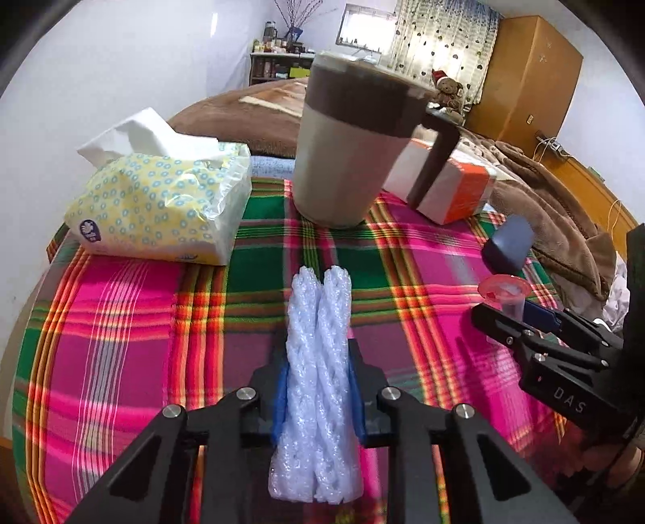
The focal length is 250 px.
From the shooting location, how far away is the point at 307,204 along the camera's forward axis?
0.632ft

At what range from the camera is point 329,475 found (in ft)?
0.22

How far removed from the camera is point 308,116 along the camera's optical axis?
140 mm

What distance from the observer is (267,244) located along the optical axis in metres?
0.18

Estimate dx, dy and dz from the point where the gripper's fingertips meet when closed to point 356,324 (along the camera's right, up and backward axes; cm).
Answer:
(2.2, 0.9, -1.9)

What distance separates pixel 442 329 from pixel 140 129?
259mm

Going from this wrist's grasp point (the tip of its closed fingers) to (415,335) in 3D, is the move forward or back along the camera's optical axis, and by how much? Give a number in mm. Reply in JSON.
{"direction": "forward", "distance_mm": 20}

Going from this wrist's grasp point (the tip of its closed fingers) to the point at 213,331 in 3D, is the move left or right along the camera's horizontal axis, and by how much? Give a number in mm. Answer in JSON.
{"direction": "left", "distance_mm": 59}

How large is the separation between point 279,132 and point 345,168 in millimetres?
348

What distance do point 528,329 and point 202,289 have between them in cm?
20.3

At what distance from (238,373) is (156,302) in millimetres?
69

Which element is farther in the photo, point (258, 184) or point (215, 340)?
point (258, 184)

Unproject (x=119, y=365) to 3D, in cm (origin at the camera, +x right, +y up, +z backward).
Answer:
(-11.2, -4.6, -9.9)

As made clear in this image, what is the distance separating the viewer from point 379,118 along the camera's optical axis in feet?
0.40

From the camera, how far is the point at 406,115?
0.12 metres

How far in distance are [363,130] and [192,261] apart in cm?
13.6

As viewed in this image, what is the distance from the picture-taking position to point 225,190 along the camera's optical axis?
13.5 cm

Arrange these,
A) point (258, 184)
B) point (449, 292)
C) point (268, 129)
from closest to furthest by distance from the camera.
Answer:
point (449, 292) < point (258, 184) < point (268, 129)

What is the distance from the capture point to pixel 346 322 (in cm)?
11.4

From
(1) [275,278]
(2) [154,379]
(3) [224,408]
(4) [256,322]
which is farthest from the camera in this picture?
(1) [275,278]

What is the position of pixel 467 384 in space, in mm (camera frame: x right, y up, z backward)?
(96, -67, -133)

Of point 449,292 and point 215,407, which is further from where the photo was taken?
point 449,292

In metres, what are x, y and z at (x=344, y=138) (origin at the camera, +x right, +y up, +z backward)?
(0.015, 0.090, -0.136)

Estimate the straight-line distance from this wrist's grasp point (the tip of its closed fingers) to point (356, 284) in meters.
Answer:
0.06

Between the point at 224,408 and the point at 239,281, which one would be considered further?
the point at 239,281

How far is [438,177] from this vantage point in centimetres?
19.9

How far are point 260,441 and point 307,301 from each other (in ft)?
0.22
